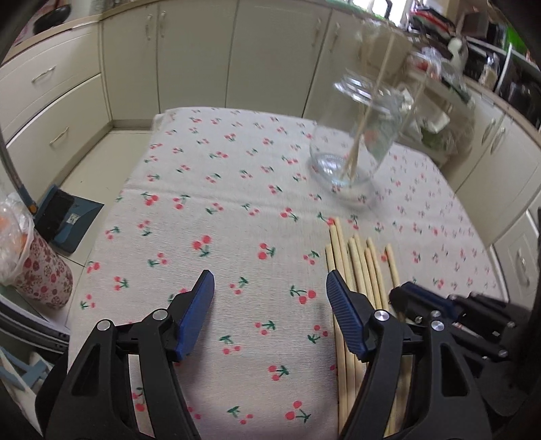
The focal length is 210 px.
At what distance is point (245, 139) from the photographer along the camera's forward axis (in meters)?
0.24

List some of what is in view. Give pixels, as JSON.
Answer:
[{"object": "clear glass jar", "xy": [358, 135]}]

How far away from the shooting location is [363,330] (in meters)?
0.07

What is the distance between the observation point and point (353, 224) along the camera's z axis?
0.619ft

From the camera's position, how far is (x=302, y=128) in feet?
0.96

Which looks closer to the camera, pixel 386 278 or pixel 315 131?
pixel 386 278

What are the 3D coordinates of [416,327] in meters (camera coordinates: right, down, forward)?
(0.067, 0.049, 0.068)

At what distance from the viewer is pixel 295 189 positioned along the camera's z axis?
0.669 ft

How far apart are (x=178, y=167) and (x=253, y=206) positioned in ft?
0.29

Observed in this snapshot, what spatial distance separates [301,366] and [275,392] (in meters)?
0.02

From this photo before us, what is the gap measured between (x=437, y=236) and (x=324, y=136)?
192 millimetres

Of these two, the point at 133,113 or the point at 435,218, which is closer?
the point at 435,218

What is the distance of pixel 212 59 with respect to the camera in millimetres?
692

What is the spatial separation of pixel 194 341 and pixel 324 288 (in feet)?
0.33

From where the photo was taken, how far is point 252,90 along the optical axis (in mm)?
818

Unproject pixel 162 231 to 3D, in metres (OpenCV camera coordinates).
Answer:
(-0.082, 0.009, 0.146)

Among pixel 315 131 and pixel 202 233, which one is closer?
pixel 202 233

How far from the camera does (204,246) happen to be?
0.481ft
